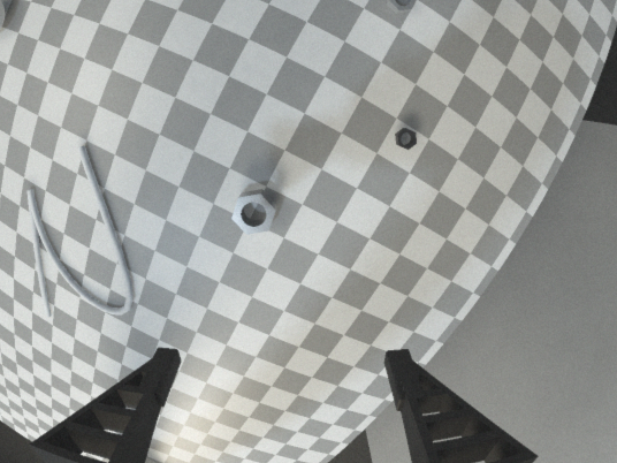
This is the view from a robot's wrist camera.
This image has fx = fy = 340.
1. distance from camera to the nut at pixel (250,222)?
That's 22.5 cm.
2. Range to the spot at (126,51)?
It's about 18.6 cm away.
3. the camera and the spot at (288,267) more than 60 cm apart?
No
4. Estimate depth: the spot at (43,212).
Roughly 22.1 cm from the viewpoint.
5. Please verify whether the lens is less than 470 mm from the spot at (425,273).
Yes
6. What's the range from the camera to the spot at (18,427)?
I'd estimate 33.3 cm.
